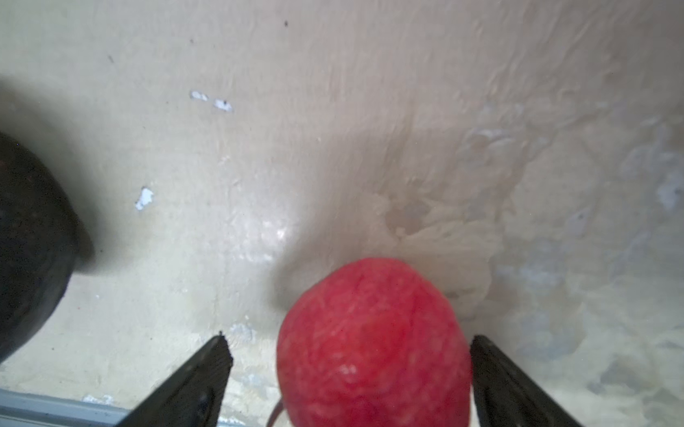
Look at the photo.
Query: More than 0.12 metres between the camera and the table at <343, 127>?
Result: No.
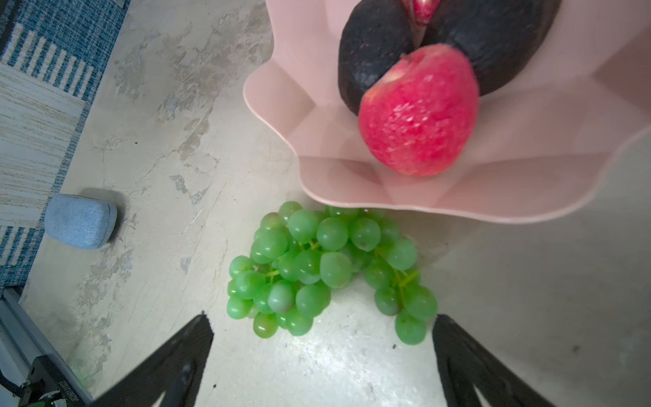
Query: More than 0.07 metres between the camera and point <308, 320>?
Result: Yes.
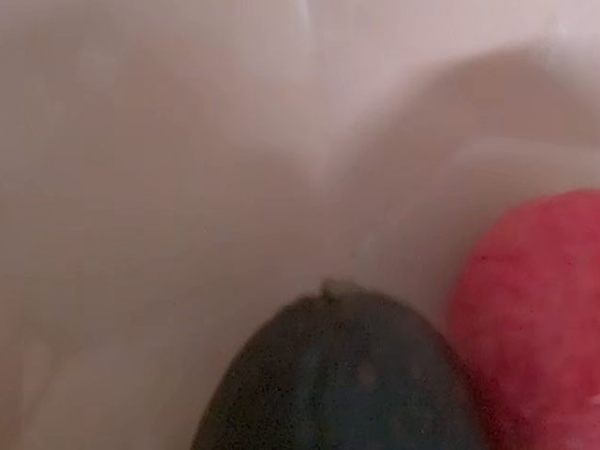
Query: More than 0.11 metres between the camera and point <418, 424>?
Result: No.
